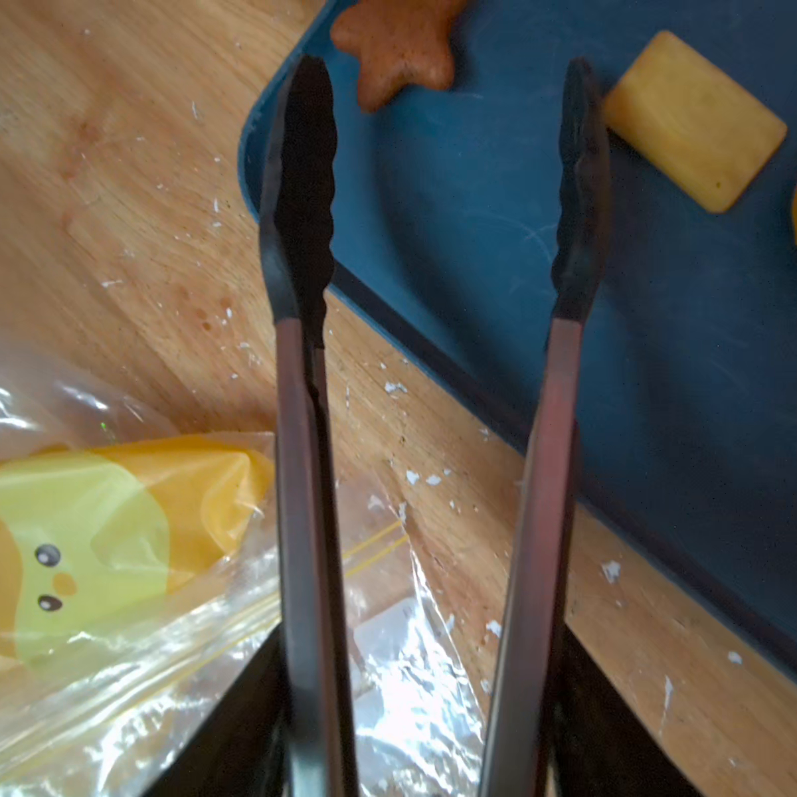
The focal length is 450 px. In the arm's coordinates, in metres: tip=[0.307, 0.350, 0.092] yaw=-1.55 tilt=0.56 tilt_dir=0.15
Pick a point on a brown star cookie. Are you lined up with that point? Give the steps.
Brown star cookie: at (398, 41)
Where the gripper would land: (439, 552)
Offset right in the image ~ -0.015 m
Offset up in the image ~ 0.174 m
Image right, in the arm's axes = (cos(yaw), sin(yaw)) = (cos(-1.55), sin(-1.55)) = (0.021, -1.000)
Image up, in the arm's axes = (-sin(yaw), cos(yaw)) = (1.000, 0.021)
Move = offset right * image right + offset up * image up = -0.015 * (0.021, -1.000) + 0.174 * (1.000, 0.021) = (0.174, 0.019) m
New position = tip + move = (0.307, 0.350) + (0.174, 0.019) = (0.481, 0.369) m
Distance to move = sqrt(0.174**2 + 0.019**2) = 0.175 m
Lined up (within 0.02 m)? 0.175 >= 0.02, so no
